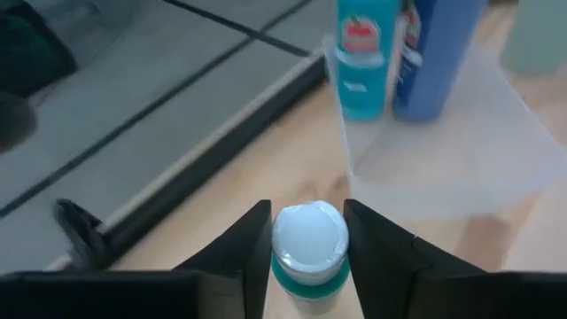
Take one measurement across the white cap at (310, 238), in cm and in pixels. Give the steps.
True span ≈ 2.9 cm
Endpoints: (303, 204), (319, 283)
Span in pixels = √((319 − 303)² + (283 − 204)²) = 81 px
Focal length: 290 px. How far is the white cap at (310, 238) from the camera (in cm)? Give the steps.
Depth = focal length × true span / span in pixels = 290 × 2.9 / 81 = 10.4 cm
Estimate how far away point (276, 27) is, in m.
2.081
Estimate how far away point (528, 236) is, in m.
0.208
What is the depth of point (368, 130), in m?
0.285
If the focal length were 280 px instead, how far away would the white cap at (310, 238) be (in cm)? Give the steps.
Depth = focal length × true span / span in pixels = 280 × 2.9 / 81 = 10.0 cm
